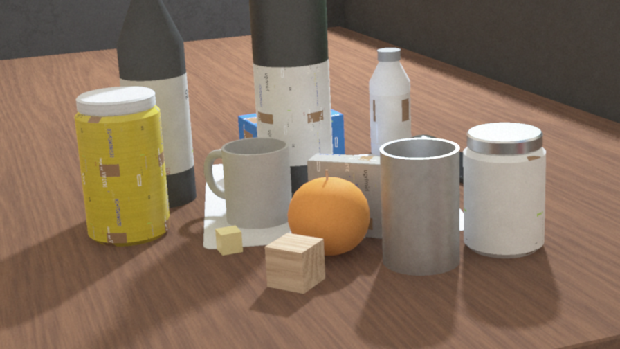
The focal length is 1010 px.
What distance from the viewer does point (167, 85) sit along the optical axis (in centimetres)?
113.4

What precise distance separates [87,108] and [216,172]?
0.309 meters

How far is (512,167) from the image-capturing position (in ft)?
3.091

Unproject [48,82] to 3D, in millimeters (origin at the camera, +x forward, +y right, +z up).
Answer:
(1942, -501, 176)

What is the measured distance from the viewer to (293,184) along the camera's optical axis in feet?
3.855

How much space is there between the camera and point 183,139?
3.817 ft

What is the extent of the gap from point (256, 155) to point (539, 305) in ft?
1.133

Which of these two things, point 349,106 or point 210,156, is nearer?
point 210,156

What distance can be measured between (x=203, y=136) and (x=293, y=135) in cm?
35.7

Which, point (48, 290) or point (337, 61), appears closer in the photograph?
point (48, 290)

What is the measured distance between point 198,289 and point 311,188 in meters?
0.146

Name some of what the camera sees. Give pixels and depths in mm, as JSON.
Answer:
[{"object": "mug", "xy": [253, 181], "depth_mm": 1072}, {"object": "block", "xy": [229, 240], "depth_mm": 1015}, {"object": "jar", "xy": [504, 190], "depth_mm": 949}]

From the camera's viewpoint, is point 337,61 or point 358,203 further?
point 337,61

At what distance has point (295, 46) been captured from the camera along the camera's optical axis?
1129mm

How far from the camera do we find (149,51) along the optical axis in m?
1.117

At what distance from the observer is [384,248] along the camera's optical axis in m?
0.965

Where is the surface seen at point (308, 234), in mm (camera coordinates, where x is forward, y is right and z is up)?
(971, -2, -57)

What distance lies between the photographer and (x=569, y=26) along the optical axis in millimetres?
1557
